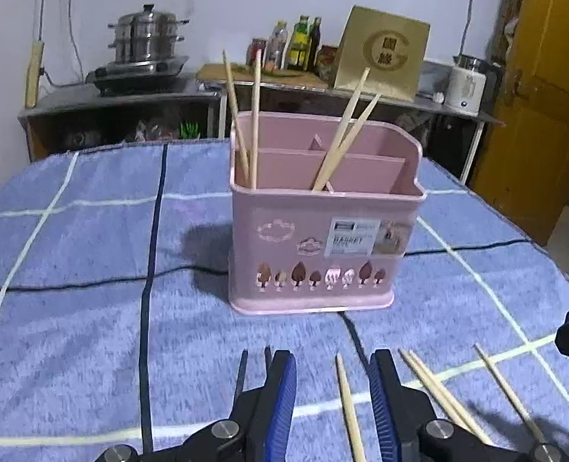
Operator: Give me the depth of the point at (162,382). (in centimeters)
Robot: Around 22.3cm.
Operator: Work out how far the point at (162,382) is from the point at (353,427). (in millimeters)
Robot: Straight line: 132mm.
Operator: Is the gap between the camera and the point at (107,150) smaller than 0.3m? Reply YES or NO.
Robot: NO.
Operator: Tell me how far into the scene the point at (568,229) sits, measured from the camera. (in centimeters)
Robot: 217.8cm or so.
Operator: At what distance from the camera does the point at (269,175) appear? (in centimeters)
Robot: 27.9cm from the camera.
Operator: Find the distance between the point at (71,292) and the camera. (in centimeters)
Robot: About 28.3cm.
